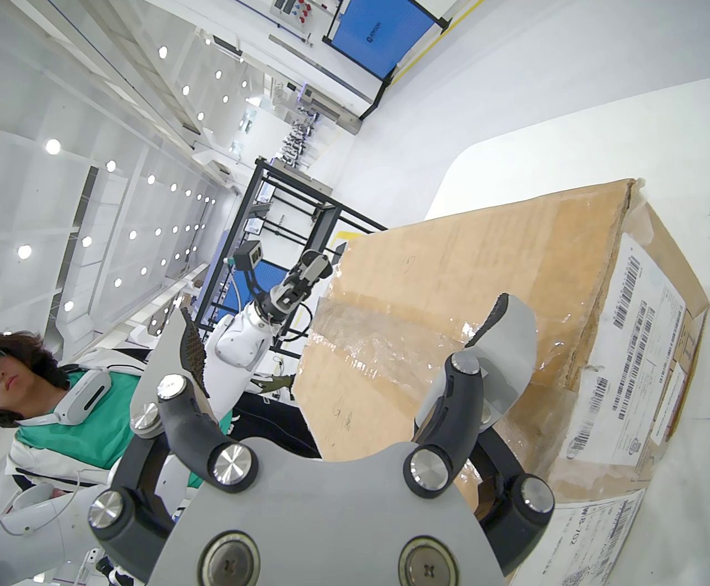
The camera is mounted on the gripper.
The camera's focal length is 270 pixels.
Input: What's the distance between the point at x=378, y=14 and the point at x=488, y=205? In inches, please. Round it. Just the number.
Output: 150
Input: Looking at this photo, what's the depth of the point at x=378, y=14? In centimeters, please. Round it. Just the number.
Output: 282
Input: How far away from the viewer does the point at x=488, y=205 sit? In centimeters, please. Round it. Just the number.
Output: 39
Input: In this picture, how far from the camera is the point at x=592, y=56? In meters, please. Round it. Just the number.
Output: 1.01
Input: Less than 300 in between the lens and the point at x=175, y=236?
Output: yes
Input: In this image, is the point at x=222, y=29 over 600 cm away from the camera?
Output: no
